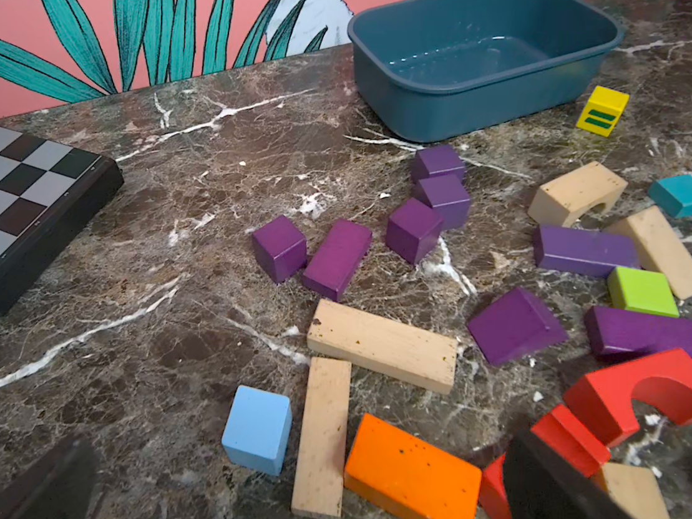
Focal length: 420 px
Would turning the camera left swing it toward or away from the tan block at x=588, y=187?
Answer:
Away from.
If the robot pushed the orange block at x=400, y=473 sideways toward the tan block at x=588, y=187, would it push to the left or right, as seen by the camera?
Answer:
Right.
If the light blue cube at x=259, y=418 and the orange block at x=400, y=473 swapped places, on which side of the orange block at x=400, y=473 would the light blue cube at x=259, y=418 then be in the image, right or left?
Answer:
Right.
